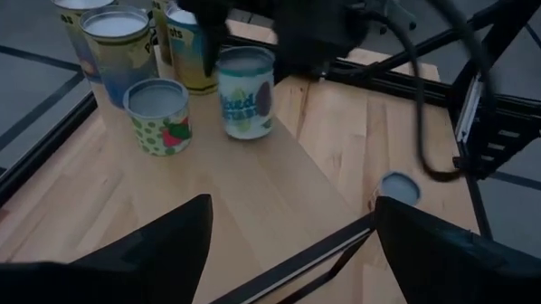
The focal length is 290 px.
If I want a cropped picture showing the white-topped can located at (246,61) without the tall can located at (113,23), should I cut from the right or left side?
left
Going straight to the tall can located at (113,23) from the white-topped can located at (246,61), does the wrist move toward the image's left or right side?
left
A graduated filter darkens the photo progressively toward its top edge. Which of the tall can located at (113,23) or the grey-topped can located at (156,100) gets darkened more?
the tall can
